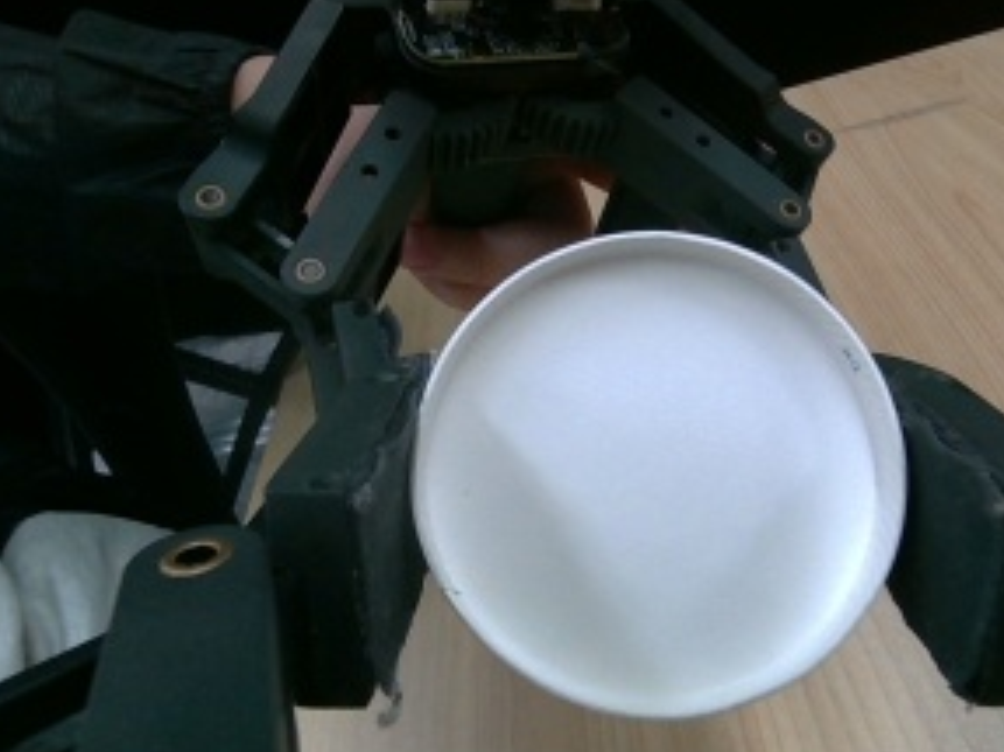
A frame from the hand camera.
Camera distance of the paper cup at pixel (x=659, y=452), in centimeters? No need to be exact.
8 cm, roughly.
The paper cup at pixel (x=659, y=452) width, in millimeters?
It measures about 51 mm.
